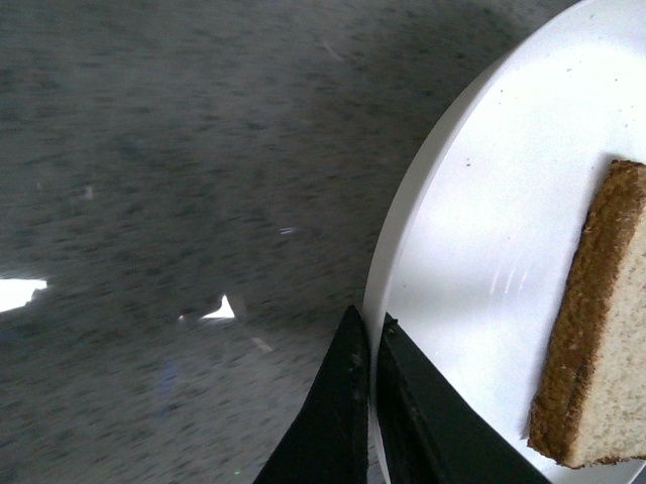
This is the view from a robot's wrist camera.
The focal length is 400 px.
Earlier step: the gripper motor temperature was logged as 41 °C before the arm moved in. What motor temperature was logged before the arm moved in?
41 °C

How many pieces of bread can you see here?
There is one piece of bread in view.

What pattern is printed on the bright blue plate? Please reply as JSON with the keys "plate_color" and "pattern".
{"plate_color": "white, not bright blue", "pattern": "none visible, it looks plain"}

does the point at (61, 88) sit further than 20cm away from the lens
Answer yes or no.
no

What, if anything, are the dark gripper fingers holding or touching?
The gripper fingers are at the rim of the white plate.

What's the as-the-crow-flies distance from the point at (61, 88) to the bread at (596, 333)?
18.4cm

